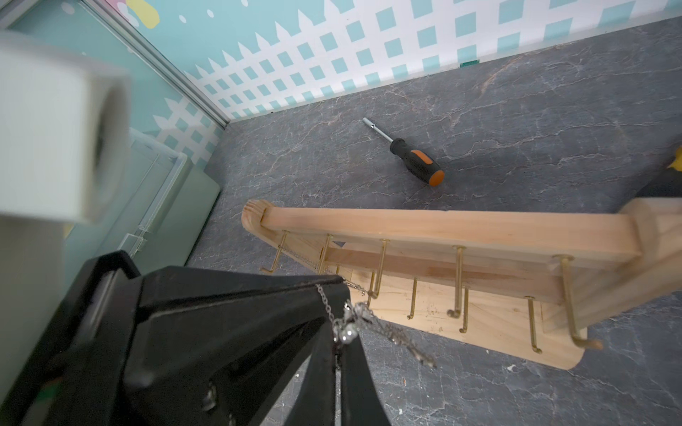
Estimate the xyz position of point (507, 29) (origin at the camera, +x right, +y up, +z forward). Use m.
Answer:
(0.281, 0.269, 0.388)

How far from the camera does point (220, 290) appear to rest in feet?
0.286

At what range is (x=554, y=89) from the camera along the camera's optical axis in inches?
12.68

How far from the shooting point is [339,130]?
1.603ft

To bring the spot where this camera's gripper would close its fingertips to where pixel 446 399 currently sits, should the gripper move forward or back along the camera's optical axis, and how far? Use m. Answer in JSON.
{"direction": "forward", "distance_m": 0.139}

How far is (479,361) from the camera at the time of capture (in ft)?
0.772

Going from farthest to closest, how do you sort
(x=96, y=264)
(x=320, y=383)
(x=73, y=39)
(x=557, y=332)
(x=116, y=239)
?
(x=73, y=39) → (x=116, y=239) → (x=557, y=332) → (x=96, y=264) → (x=320, y=383)

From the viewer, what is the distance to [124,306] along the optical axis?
0.079m

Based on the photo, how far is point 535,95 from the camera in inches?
13.00

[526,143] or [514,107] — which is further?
[514,107]

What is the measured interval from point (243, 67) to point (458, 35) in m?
0.490

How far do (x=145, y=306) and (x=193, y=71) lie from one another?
2.564 ft

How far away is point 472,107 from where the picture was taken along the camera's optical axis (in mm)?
367

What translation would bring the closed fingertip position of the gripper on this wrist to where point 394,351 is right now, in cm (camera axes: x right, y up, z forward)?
(6.7, -10.5, 17.8)

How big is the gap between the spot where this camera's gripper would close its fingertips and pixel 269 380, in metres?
0.038

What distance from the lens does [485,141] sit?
33.5 cm

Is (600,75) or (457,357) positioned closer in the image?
(457,357)

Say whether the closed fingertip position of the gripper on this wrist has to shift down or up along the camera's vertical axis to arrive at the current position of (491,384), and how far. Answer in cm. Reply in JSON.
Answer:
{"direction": "down", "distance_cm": 10.6}

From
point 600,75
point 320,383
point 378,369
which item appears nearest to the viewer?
point 320,383

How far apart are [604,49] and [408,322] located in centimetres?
42.0

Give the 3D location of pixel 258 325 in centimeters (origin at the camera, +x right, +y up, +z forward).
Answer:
(-2.7, -3.9, 8.4)

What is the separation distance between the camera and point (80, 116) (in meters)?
0.046

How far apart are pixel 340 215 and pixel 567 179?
0.919 feet

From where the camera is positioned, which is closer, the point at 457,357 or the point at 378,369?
the point at 457,357

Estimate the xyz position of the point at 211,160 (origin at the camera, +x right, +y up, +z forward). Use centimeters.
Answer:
(-36.6, 12.4, 70.5)

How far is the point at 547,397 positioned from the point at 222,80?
0.833 m

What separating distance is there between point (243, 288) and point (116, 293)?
0.140 ft
